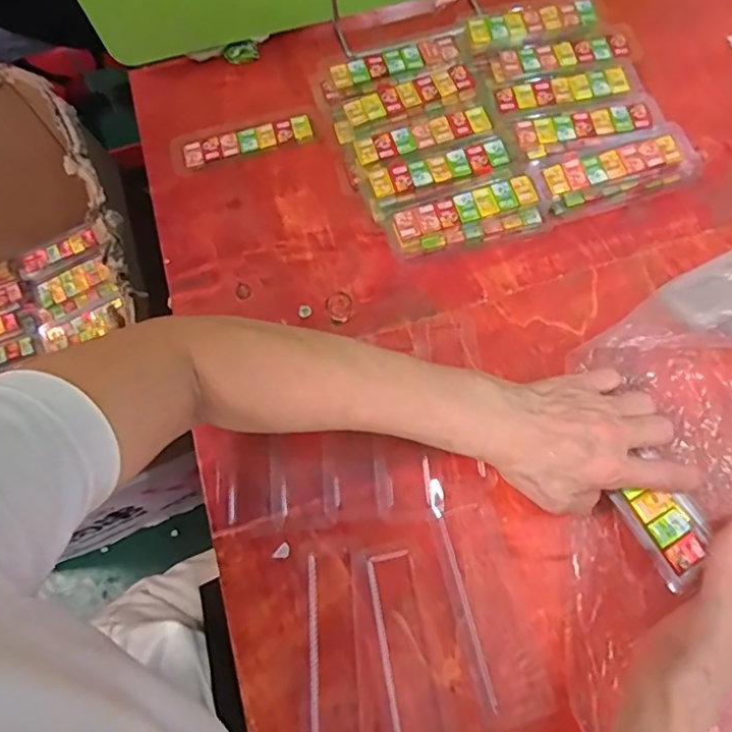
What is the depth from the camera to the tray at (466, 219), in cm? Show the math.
Edge pixels: (393, 239), (538, 195)
Real size across the view: about 12.9 cm
Size in pixels = sqrt((538 - 393)^2 + (239 - 195)^2) = 152 px
Focal length: about 570 px
Depth = focal length * real size / size in pixels = 570 * 12.9 / 152 = 48.4 cm
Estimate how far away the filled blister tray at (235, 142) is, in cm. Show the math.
Edge pixels: (175, 159), (313, 124)
Real size across the view: about 13.4 cm
Size in pixels = sqrt((313 - 175)^2 + (159 - 124)^2) = 142 px
Depth = focal length * real size / size in pixels = 570 * 13.4 / 142 = 53.8 cm
